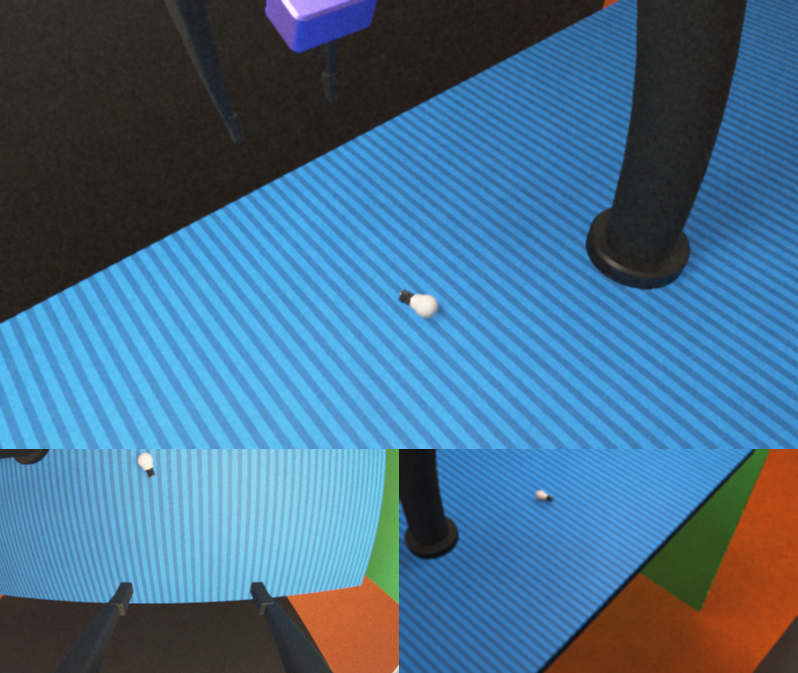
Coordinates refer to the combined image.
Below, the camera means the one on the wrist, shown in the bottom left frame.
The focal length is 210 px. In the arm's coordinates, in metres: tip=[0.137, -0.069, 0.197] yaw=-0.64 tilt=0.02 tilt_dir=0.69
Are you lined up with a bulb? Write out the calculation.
Bulb: pixel (146, 464)
Where the gripper would land: (191, 510)
Error right in the picture ≈ -0.057 m
Error up in the picture ≈ 0.067 m
Picture right, in the arm's axes = (cos(yaw), sin(yaw)) = (cos(-0.64), sin(-0.64)) = (0.802, -0.597)
Picture up, in the arm's axes = (-sin(yaw), cos(yaw)) = (0.597, 0.802)
Move = error right × picture right + error up × picture up = -0.057 × (0.802, -0.597) + 0.067 × (0.597, 0.802) = (-0.006, 0.088) m
Target = tip + move = (0.137, -0.069) + (-0.006, 0.088) = (0.131, 0.019) m
Length of the move = √((-0.006)² + 0.088²) = 0.088 m
Lined up (within 0.02 m)? 0.088 ≥ 0.02, so no
